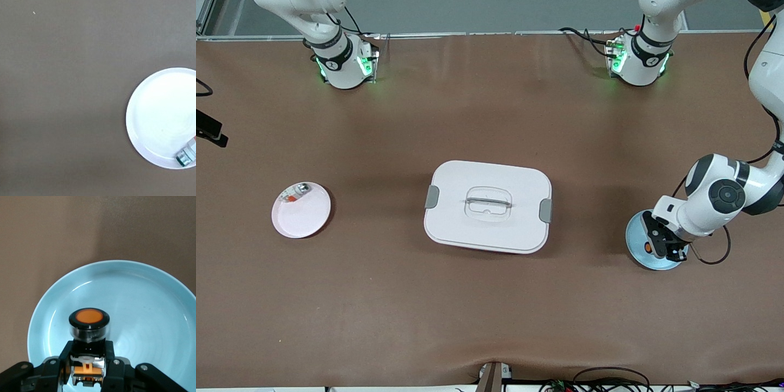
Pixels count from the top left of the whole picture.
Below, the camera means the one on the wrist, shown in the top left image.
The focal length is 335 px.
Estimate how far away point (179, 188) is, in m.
0.637
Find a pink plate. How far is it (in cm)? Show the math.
Position in the image: (166, 111)
Opposite edges: (177, 67), (177, 168)
Apparent size = 168 - 67 = 101 px
Physical size ≈ 18.3 cm
Depth = focal length · physical size / apparent size = 335 · 18.3 / 101 = 60.7 cm
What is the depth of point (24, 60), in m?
0.603
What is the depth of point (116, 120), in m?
0.618
